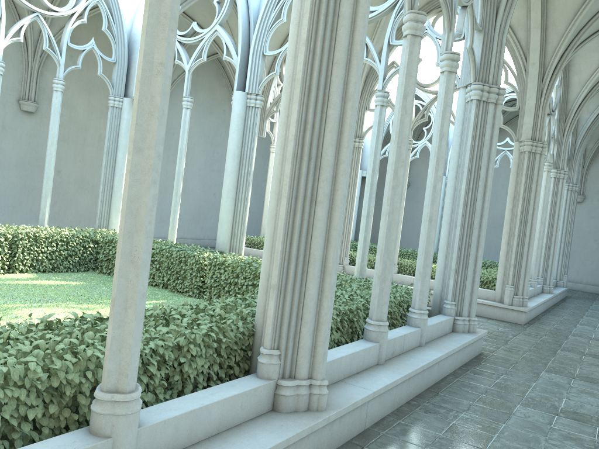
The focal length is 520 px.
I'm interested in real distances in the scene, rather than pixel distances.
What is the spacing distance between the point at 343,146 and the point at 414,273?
405 inches

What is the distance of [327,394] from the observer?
3.97 metres

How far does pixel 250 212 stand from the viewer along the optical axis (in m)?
23.8

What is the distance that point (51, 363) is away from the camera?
2793 mm

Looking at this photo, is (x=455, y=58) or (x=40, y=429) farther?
(x=455, y=58)

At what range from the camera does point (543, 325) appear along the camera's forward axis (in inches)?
455

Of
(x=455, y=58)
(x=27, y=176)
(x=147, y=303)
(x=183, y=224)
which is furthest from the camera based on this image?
(x=183, y=224)

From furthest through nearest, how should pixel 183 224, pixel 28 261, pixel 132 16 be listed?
pixel 183 224
pixel 132 16
pixel 28 261

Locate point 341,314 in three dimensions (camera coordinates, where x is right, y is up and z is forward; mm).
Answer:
(441, -953, 5470)

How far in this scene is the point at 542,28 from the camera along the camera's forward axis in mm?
11130

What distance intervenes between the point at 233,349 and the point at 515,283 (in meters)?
9.25

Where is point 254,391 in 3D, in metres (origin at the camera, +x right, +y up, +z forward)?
(-0.31, -1.17, 3.63)

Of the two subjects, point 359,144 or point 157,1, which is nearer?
point 157,1

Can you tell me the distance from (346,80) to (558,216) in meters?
13.8

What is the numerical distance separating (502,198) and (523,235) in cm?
1334

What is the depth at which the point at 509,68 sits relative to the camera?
12171mm

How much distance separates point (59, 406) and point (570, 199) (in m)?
19.1

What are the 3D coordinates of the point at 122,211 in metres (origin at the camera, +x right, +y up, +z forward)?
(-0.90, 0.07, 2.64)

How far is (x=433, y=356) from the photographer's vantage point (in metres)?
6.05

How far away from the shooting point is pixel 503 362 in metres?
7.68

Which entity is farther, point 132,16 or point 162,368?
point 132,16

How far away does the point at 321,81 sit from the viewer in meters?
3.85

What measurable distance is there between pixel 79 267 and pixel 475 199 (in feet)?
26.4
